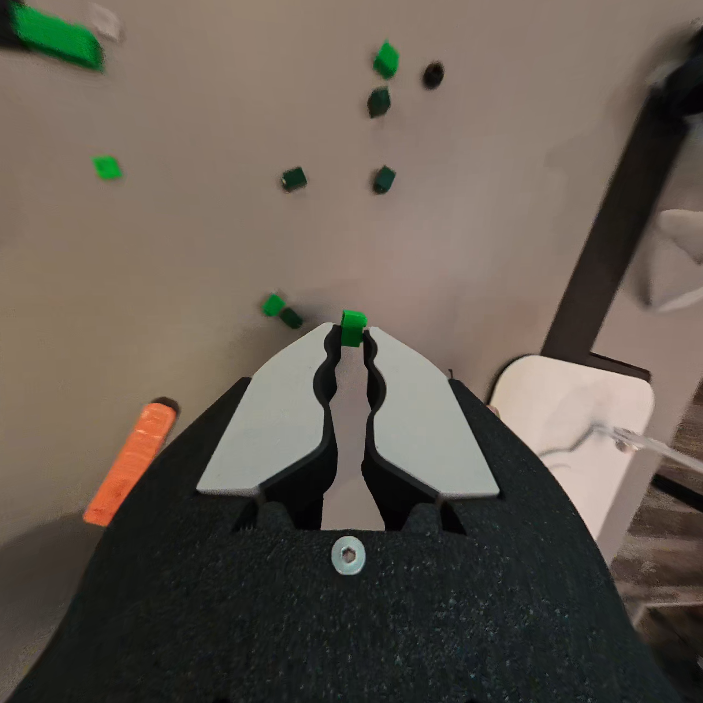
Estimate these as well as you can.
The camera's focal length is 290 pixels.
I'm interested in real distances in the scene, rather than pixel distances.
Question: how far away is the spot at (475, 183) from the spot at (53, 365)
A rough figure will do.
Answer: 10 inches

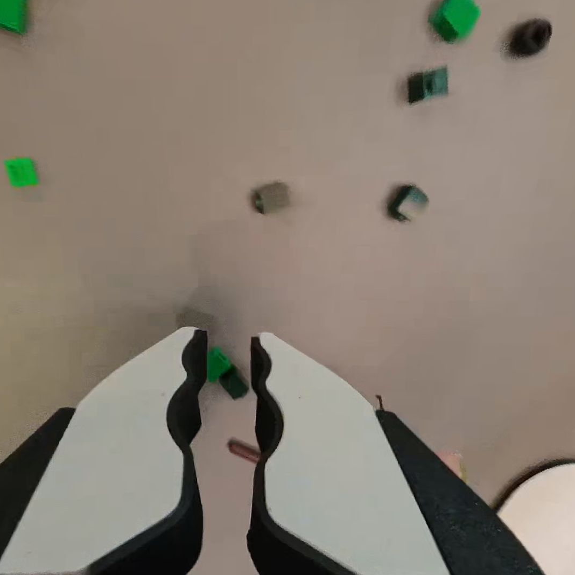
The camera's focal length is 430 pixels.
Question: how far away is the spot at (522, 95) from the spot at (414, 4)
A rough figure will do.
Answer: 2 inches

